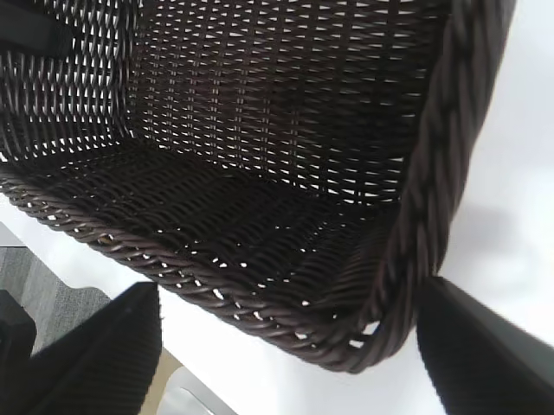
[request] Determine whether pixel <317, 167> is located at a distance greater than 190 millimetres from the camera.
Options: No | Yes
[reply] Yes
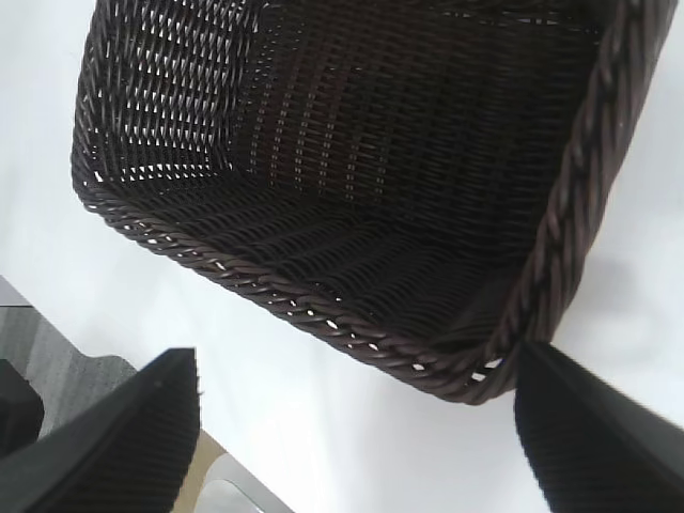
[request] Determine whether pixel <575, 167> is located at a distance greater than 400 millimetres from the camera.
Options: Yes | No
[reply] No
